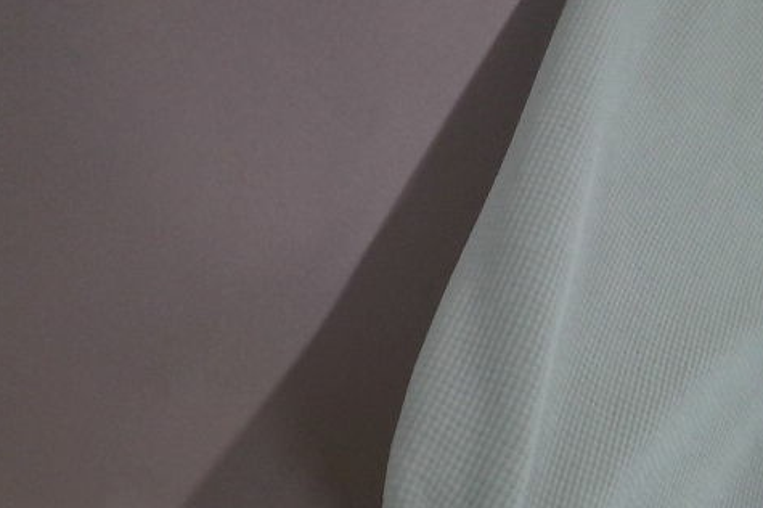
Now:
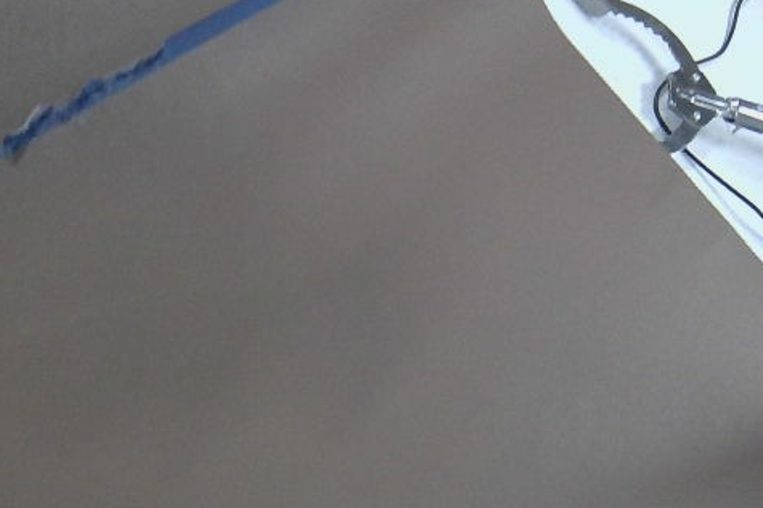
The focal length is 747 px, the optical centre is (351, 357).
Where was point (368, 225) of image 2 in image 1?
out of view
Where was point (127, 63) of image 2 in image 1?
out of view
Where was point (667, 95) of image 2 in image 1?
out of view
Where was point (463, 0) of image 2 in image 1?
out of view
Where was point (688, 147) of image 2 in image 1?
out of view
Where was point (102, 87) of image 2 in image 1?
out of view
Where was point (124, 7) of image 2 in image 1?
out of view
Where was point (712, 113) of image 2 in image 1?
out of view
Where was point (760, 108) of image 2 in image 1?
out of view
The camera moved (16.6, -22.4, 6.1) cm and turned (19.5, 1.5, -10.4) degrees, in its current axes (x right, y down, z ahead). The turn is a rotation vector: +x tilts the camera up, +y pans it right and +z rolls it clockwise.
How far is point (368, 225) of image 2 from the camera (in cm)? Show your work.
In image 1: out of view, so can't triangulate
Estimated depth ≈ 33.5 cm
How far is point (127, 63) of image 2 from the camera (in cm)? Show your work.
In image 1: out of view, so can't triangulate
Estimated depth ≈ 31.8 cm
